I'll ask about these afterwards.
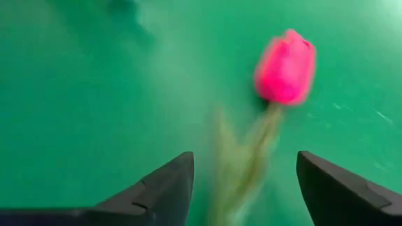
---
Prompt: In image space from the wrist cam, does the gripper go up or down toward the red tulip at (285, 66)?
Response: up

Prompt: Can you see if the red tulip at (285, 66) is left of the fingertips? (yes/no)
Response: No

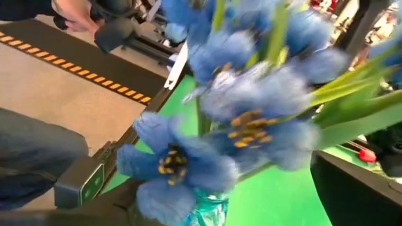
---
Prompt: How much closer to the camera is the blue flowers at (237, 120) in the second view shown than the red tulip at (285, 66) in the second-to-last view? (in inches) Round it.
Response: 3

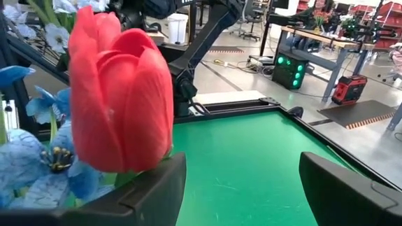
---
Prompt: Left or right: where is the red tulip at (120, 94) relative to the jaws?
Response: left

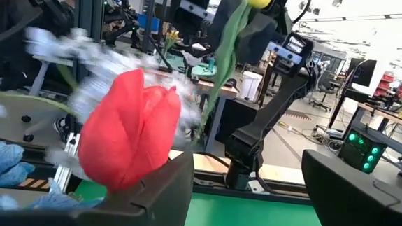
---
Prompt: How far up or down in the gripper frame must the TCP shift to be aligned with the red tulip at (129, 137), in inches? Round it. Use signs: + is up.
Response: 1

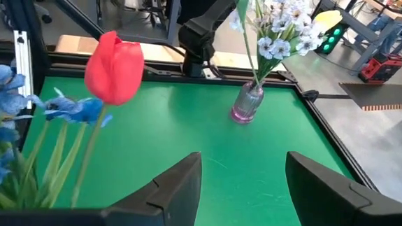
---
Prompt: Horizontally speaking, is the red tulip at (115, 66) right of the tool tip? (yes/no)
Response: No

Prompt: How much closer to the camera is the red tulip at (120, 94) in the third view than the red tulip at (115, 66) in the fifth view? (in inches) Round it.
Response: 3

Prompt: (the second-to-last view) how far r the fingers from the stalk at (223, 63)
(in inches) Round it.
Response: 5

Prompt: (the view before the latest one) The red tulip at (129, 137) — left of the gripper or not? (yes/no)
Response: Yes

